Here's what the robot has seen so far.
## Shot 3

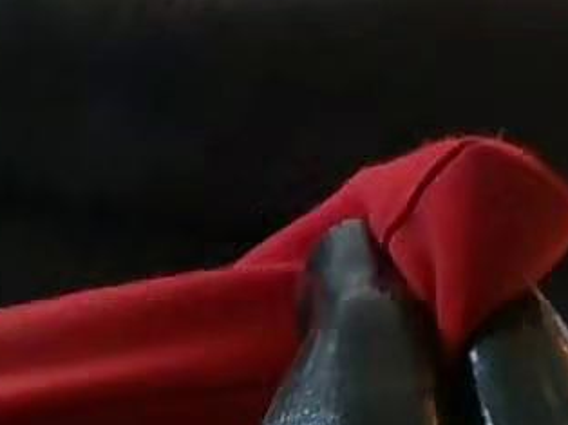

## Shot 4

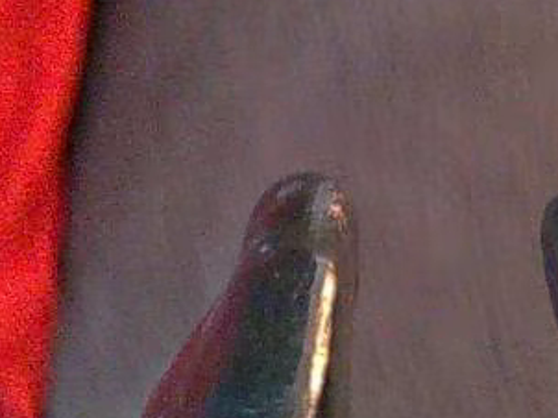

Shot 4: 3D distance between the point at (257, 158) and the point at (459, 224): 2.4 in
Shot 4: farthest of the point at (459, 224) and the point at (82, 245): the point at (82, 245)
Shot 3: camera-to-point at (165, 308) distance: 4.0 in
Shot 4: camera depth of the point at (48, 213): 9.6 in
